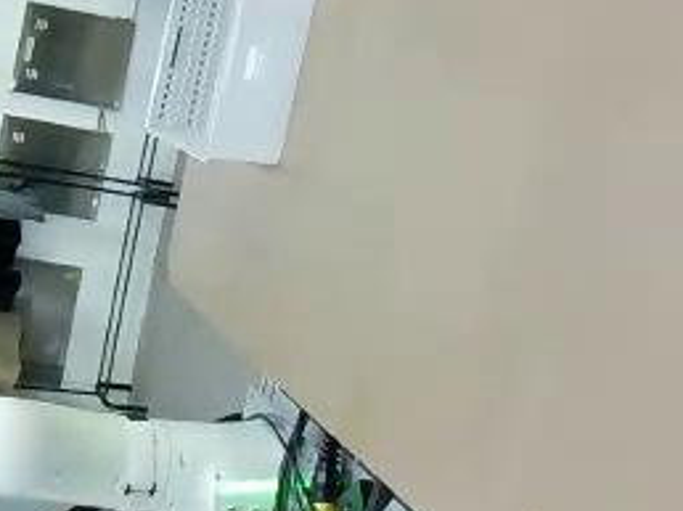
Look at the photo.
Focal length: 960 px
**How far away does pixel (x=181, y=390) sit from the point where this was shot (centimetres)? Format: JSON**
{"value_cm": 379.5}

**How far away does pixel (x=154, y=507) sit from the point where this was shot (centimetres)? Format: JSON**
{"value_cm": 103.3}

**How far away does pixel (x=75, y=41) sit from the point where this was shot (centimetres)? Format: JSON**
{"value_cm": 399.6}

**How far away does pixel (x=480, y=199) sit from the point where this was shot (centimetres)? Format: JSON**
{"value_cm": 57.9}

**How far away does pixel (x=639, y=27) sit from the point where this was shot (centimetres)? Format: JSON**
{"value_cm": 46.5}

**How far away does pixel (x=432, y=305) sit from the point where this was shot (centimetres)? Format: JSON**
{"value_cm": 61.0}

